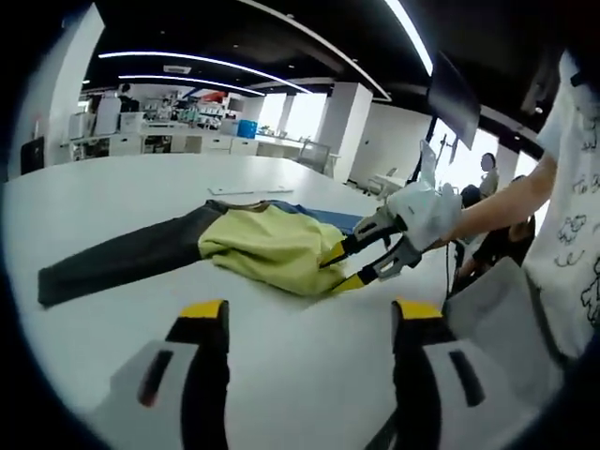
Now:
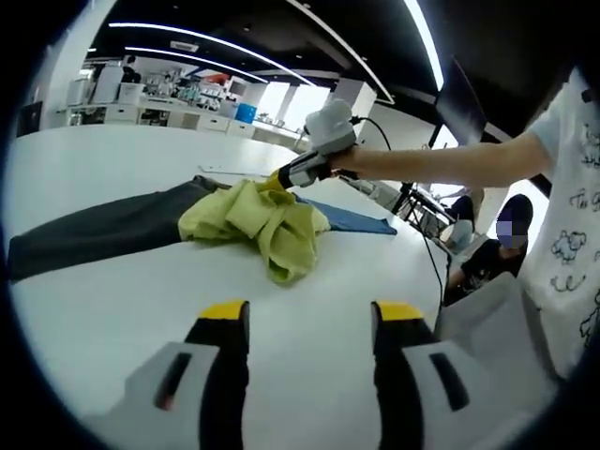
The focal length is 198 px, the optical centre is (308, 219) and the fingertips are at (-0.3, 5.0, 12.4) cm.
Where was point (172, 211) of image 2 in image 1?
[189, 234]
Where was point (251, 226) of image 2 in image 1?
[266, 242]
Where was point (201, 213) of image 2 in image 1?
[216, 233]
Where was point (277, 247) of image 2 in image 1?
[293, 261]
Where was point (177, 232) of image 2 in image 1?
[198, 252]
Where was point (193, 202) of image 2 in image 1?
[208, 224]
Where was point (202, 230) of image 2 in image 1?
[219, 249]
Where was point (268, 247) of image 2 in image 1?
[285, 262]
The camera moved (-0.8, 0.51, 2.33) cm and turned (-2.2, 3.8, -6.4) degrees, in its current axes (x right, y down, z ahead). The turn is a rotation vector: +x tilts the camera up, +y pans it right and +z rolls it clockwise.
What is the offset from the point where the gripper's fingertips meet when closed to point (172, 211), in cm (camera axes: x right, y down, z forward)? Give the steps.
In image 1: (189, 234)
Lens distortion: too large to triangulate
Estimated depth ≈ 24.7 cm
Right of the camera ≈ -20.7 cm
Down from the camera ≈ -1.2 cm
From the fingertips = (right, down, depth) - fingertips = (-20.7, -1.2, 24.7) - (-0.3, 5.0, 12.4) = (-20.4, -6.2, 12.3) cm
Between the fingers? no
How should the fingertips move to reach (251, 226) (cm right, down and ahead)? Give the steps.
In image 1: (266, 242)
Lens distortion: small
Corrected for the turn = (266, 242) rotated by (2.2, -3.8, 6.4) degrees = (250, 229)
Parallax in y = 229 - 226 = 3 px, too small to triangulate
Estimated depth ≈ 25.7 cm
Right of the camera ≈ -7.6 cm
Down from the camera ≈ 0.9 cm
From the fingertips = (right, down, depth) - fingertips = (-7.6, 0.9, 25.7) - (-0.3, 5.0, 12.4) = (-7.3, -4.1, 13.3) cm
Between the fingers? no
